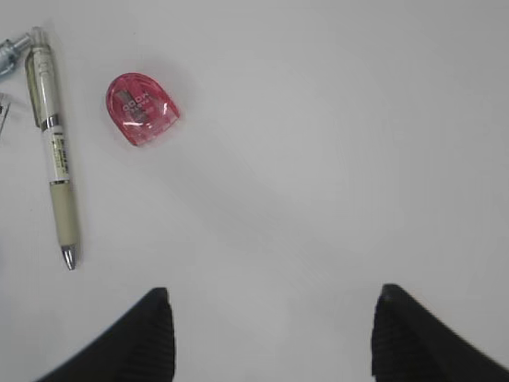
What is the distance between the camera and the cream pen at [54, 157]?
1: 15.6 cm
2: 27.7 cm
Answer: 2
The pink pencil sharpener at [143, 110]: how wide?
1: 3.6 cm
2: 11.1 cm
3: 6.4 cm
Answer: 1
Where along the depth axis is the pink pencil sharpener at [143, 110], counting from the camera?
1: 9.3 cm
2: 28.3 cm
3: 49.4 cm
4: 16.2 cm
Answer: 2
